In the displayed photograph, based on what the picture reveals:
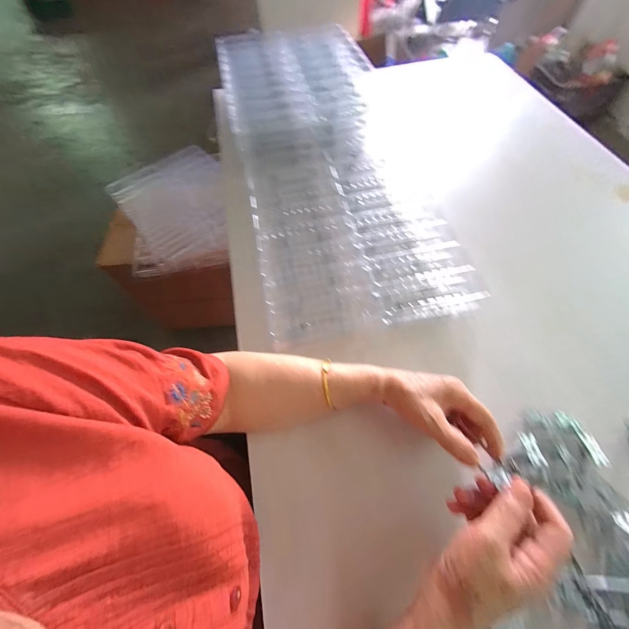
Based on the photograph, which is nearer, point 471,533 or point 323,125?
point 471,533

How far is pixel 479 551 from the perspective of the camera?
243 mm

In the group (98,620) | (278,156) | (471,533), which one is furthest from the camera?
(278,156)

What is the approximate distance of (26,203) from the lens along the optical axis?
4.882 feet

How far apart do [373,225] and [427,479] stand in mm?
418

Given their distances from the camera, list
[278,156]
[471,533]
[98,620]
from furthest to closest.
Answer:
[278,156] > [471,533] > [98,620]

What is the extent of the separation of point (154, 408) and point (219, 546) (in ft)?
0.416

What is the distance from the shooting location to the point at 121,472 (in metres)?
0.193

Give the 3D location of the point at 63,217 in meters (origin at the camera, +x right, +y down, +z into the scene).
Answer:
(-1.393, -0.537, 1.547)

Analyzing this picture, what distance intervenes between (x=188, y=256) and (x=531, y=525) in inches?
33.71

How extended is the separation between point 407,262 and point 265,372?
0.991 feet

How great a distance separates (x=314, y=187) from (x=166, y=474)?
0.520 meters

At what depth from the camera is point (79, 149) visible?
6.413 ft

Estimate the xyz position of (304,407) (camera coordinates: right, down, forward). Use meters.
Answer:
(-0.013, 0.123, 0.370)

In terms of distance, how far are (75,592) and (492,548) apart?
30.4 cm

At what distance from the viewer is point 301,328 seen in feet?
1.508

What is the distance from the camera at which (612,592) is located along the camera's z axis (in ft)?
0.931

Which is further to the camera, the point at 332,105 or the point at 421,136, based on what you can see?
the point at 421,136

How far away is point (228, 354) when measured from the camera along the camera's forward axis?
378 millimetres

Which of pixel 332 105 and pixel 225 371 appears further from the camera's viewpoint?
pixel 332 105

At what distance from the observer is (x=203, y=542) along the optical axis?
22.1cm

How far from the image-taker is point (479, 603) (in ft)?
0.738

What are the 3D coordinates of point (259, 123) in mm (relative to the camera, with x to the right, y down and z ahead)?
(-117, -410, 597)
